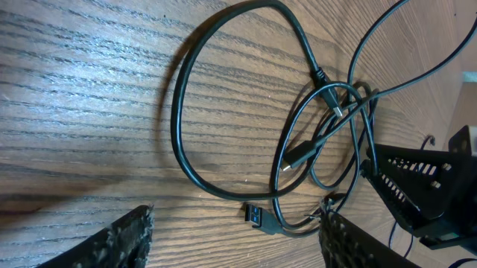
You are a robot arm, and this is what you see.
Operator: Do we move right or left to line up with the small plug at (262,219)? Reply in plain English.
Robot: It's right for the small plug at (262,219).
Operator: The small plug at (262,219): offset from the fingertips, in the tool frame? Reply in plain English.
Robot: Move the gripper 1.8 cm right, 6.3 cm down and 6.2 cm forward.
